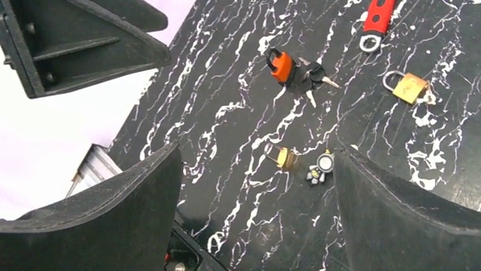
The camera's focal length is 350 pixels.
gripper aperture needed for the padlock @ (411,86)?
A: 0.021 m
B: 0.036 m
B
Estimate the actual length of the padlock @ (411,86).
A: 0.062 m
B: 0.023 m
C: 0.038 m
A
